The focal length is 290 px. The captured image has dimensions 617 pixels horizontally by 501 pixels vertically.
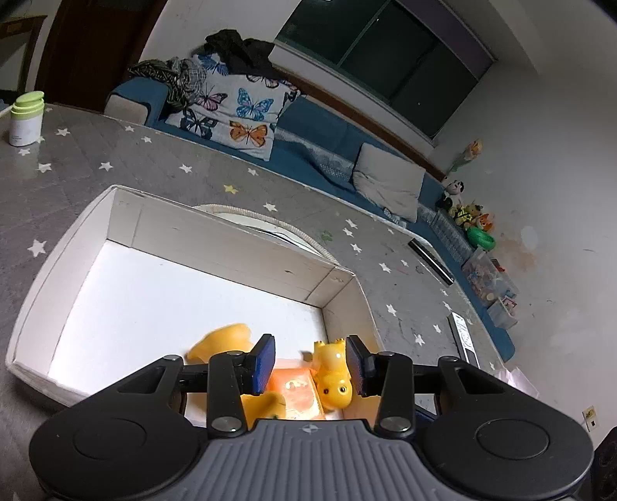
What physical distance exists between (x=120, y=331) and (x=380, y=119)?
2.795 meters

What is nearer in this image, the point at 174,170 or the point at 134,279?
the point at 134,279

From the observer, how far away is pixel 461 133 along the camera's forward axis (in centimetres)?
256.7

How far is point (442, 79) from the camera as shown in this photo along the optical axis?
242.6 centimetres

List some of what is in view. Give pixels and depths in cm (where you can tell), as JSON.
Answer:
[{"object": "yellow duck toy", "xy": [222, 340], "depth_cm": 19.4}, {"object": "white cardboard box", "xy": [232, 239], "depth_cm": 28.0}, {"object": "remote", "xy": [463, 338], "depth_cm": 49.4}, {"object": "dark bar", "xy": [430, 261], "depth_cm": 72.2}, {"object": "green lid", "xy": [29, 99]}, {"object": "orange packet", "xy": [296, 391], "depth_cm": 21.8}]

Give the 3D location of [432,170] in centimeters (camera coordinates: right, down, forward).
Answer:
(125.9, -83.6, 268.3)

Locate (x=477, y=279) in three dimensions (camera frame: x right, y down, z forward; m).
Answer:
(1.225, 0.194, 1.839)

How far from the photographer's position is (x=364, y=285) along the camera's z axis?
1.523 feet

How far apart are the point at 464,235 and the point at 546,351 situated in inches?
45.35

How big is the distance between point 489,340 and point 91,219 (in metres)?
0.807

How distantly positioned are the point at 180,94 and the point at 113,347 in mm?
1407

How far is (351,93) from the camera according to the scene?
2.297 m

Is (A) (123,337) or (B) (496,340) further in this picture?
(B) (496,340)

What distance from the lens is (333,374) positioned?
0.245 meters

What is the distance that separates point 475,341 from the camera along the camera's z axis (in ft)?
1.814

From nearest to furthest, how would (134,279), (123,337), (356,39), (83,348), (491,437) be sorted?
(491,437)
(83,348)
(123,337)
(134,279)
(356,39)

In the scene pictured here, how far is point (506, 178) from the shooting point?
2.043m

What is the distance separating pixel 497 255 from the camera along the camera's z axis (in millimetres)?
1991
